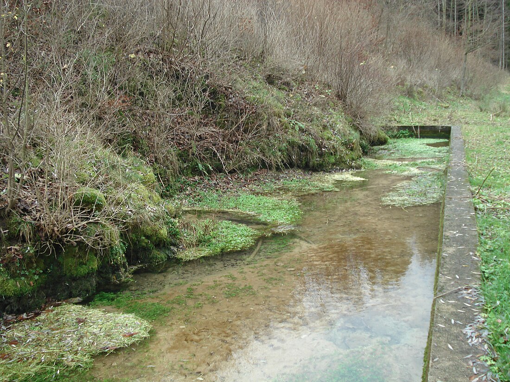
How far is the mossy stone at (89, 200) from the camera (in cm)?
473.4
